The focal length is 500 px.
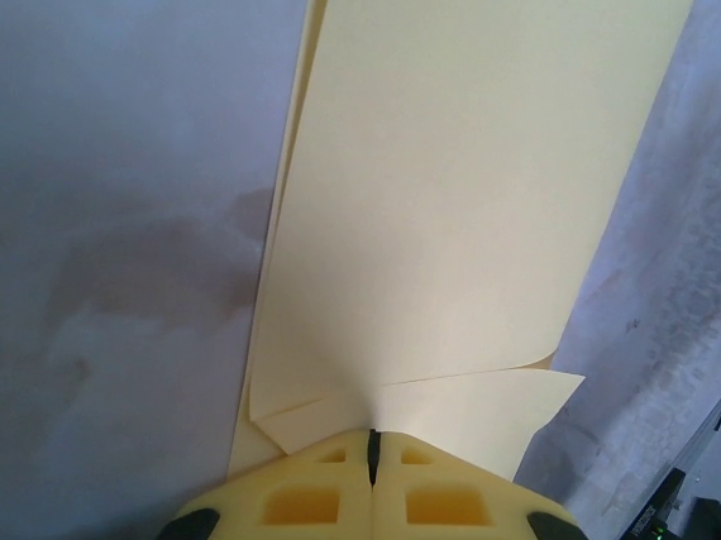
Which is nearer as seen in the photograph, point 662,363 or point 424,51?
point 424,51

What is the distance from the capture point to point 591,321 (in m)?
0.160

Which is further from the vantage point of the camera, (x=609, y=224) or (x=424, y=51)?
(x=609, y=224)

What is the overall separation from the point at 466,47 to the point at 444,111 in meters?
0.010

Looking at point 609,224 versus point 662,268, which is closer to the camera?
point 609,224

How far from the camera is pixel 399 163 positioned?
76 mm

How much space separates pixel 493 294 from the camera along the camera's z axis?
0.110 metres

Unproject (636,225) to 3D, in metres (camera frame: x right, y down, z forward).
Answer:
(0.089, -0.014, 0.158)

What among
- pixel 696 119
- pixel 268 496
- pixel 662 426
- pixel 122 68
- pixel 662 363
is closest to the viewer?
pixel 122 68

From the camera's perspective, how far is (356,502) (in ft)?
0.216

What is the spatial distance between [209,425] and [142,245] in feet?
0.092

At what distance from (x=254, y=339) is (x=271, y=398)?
1.1 centimetres

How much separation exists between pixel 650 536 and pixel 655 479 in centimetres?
5.2

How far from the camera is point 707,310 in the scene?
0.957 ft

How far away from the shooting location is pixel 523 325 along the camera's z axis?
125 millimetres

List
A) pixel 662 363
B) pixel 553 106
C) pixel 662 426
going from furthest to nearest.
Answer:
pixel 662 426, pixel 662 363, pixel 553 106

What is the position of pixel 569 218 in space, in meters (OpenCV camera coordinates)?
(0.052, -0.013, 0.123)

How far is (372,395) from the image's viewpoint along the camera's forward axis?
0.091 metres

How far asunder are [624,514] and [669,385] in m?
0.120

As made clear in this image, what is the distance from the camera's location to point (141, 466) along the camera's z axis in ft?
0.208

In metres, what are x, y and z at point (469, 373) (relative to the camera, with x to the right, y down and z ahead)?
(0.025, 0.024, 0.115)

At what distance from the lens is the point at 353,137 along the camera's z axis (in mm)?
68

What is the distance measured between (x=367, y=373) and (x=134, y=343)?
0.139 feet
